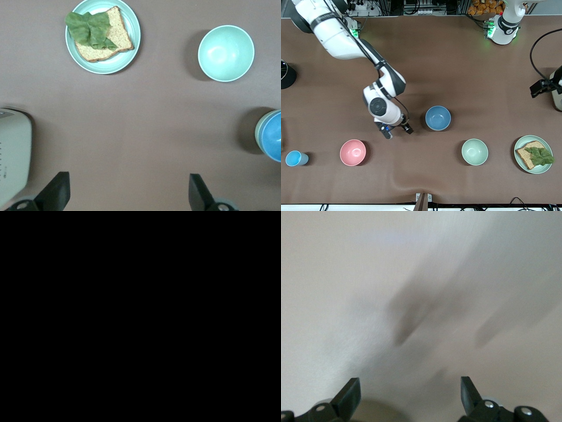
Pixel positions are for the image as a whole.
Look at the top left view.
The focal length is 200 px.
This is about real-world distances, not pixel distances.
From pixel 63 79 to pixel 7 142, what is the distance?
211mm

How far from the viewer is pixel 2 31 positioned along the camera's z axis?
0.569m

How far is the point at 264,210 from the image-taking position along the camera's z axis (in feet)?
1.912

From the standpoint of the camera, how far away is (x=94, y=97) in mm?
577

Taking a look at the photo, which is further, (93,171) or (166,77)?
(93,171)

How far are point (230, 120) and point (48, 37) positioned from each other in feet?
1.821

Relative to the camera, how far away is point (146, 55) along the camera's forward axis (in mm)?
553

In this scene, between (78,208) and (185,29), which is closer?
(185,29)

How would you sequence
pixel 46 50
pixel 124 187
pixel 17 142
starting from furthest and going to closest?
1. pixel 124 187
2. pixel 46 50
3. pixel 17 142

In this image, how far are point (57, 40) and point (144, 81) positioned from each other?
0.877ft

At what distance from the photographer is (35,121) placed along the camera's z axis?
598mm

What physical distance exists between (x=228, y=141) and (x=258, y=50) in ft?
0.838

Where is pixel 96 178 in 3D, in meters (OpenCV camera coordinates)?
(-0.134, 0.219, 0.608)

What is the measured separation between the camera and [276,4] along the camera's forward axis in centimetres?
51.5

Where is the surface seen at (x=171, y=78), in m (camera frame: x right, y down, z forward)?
(0.085, -0.073, 0.557)

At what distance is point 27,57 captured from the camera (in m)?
0.574

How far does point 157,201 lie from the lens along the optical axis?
60.3 centimetres
